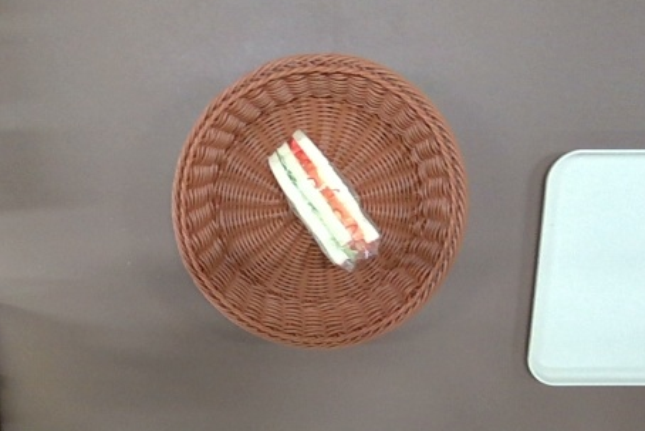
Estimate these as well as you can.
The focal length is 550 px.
sandwich position in the image: 323,199
round reddish-brown wicker basket position in the image: 232,249
cream rectangular tray (x, y): 635,270
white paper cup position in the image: not in the image
